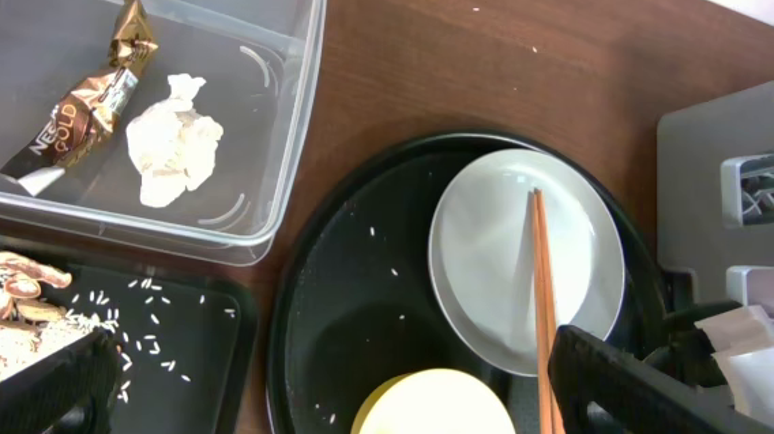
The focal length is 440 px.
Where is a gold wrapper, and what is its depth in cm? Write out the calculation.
Location: (87, 110)
Edges: (30, 193), (145, 13)
Apparent size = sqrt((145 - 30)**2 + (193 - 13)**2) = 214 px
Real size ~ 14.1 cm
Depth = focal length * real size / apparent size = 440 * 14.1 / 214 = 29.0 cm
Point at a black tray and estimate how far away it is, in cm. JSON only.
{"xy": [360, 328], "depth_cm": 33.9}
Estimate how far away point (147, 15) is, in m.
0.346
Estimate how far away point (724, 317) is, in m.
0.240
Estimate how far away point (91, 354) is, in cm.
8.5
